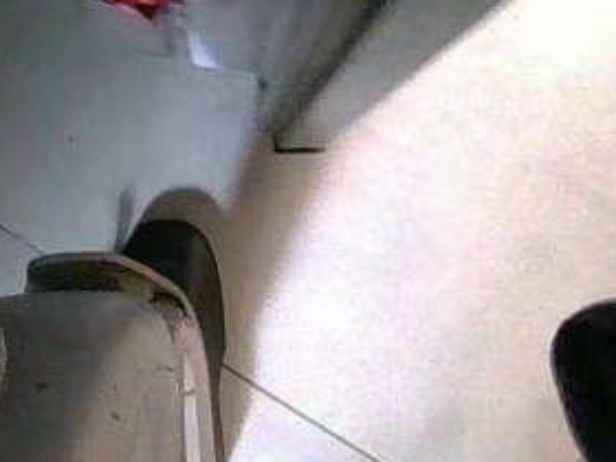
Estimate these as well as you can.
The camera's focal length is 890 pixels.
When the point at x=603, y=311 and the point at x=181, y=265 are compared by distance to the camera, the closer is the point at x=603, y=311.
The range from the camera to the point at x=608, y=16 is 62.7 centimetres.
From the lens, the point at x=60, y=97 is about 59.8 centimetres away.
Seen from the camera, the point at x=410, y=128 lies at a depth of 62.2 centimetres.
